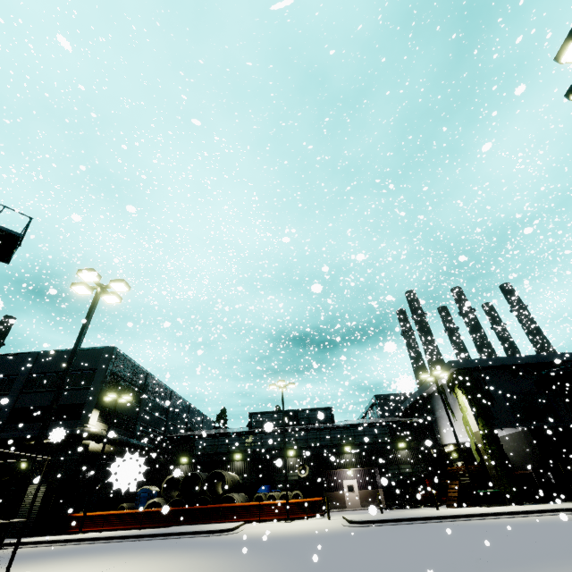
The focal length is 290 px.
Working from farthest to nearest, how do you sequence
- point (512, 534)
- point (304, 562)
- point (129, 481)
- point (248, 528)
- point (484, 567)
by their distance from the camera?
1. point (248, 528)
2. point (512, 534)
3. point (304, 562)
4. point (484, 567)
5. point (129, 481)

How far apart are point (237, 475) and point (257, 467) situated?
2.65m

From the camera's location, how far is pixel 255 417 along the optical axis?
36875mm

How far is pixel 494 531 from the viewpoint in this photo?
12617 millimetres

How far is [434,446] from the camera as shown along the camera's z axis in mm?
31531

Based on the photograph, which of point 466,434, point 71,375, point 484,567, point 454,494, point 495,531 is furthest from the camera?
point 71,375

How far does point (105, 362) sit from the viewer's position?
94.5 ft

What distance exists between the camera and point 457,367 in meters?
25.8

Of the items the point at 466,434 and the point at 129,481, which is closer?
the point at 129,481

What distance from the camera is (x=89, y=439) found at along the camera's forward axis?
2430 centimetres

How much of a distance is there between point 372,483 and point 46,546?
92.6ft

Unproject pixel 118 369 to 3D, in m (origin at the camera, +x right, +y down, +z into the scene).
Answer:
(-17.93, 8.94, 30.59)

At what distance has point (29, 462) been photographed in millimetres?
9141

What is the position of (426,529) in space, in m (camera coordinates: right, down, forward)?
(7.06, 12.21, 14.34)

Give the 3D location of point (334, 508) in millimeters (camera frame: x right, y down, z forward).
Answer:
(5128, 23476, 30109)

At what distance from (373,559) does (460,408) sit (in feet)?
73.1

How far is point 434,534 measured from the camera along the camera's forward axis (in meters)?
12.9

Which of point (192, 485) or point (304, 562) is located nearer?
point (304, 562)

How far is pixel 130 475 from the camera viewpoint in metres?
1.08

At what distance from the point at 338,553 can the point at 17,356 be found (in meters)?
36.1

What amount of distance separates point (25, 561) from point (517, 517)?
25274 mm

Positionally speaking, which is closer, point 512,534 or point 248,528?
point 512,534

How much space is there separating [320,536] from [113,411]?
21203 mm
